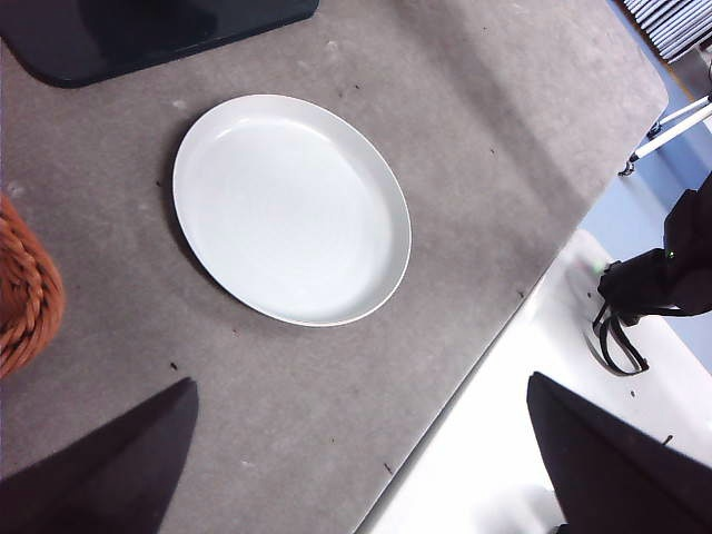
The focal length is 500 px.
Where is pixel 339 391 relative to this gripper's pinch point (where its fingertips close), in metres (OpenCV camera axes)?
(-0.018, 0.057, 0.231)

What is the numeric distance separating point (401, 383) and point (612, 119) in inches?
21.47

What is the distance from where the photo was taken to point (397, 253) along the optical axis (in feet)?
1.34

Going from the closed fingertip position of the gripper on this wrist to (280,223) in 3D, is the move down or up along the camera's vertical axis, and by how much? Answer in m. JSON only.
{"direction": "up", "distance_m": 0.063}

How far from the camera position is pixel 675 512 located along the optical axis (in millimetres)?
71

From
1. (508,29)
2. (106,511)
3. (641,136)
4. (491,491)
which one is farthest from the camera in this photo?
(641,136)

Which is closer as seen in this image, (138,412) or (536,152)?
(138,412)

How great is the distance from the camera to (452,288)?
1.451 feet

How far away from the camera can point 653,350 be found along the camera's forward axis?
55.8 cm

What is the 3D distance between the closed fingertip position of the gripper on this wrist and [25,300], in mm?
185

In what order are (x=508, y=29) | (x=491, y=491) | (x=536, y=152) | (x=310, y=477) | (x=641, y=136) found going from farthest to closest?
(x=641, y=136), (x=508, y=29), (x=536, y=152), (x=491, y=491), (x=310, y=477)

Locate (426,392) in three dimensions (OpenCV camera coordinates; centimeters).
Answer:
(4.8, 9.6, 39.0)

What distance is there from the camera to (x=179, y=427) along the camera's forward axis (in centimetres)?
11.2

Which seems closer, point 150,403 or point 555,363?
point 150,403

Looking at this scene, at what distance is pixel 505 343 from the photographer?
45.1 cm

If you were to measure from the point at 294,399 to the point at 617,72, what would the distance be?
72.8 cm

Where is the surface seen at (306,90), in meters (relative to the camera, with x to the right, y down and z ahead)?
(-0.050, -0.154, 0.439)

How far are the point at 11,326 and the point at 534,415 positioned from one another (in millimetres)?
217

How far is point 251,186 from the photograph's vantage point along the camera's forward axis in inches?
14.63

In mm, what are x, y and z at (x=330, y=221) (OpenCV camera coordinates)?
(-26, -36, 397)

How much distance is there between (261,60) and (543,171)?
334mm

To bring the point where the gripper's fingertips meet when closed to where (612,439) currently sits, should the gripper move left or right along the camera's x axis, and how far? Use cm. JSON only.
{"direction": "right", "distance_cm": 4.2}

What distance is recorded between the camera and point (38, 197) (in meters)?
0.30

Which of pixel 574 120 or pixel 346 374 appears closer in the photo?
pixel 346 374

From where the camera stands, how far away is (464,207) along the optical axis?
48.9cm

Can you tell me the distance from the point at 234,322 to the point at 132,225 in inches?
3.48

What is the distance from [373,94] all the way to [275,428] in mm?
318
